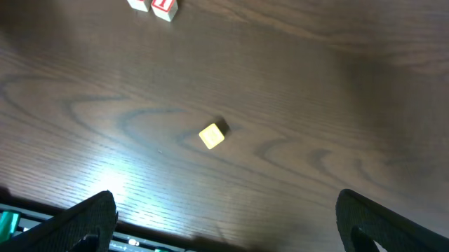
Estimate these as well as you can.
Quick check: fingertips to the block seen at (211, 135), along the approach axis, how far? 24.2 cm
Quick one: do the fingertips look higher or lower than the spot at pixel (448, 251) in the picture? Higher
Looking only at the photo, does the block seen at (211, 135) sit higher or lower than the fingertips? Higher
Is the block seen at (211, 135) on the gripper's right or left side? Left
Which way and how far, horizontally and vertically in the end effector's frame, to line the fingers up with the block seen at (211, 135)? Left by 1.9 cm, down by 9.0 cm
